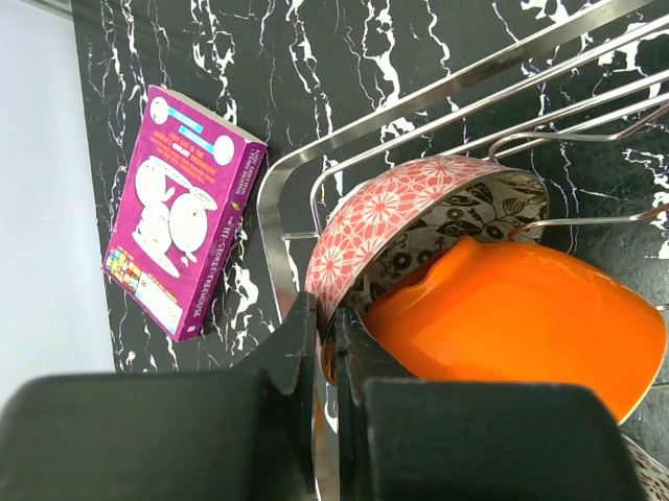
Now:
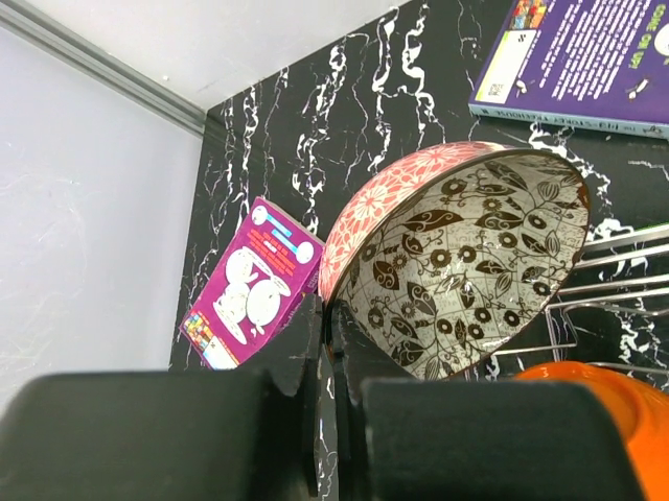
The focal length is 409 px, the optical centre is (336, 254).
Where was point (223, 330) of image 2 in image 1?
[150, 264]
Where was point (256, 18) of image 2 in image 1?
out of view
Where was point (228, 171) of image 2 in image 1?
[114, 59]
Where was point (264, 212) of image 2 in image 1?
[165, 105]
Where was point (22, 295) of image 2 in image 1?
out of view
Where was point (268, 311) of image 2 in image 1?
[195, 233]
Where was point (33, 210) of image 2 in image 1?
out of view
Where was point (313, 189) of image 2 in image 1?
[221, 62]
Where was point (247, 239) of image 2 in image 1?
[152, 145]
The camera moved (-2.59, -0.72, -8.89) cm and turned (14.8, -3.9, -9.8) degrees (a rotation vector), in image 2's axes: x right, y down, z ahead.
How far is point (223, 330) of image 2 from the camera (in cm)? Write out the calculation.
In image 1: (150, 264)
Lens distortion: small
With the camera's turn undone = (150, 264) rotated by (-14.8, 3.9, 9.8) degrees = (170, 340)
Shift in x = 170 - 223 = -53 px
Pixels from centre = 170 - 336 = -166 px
Depth = (focal length · move right - pixels from centre · move ahead) / shift = (409 · (-2.59) - (-166) · (-8.89)) / (-53) = (-1059.31 - 1475.74) / (-53) = -2535.05 / (-53) = 47.8 cm
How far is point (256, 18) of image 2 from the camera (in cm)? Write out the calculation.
In image 1: out of view, so can't triangulate
Depth ≈ 50.6 cm
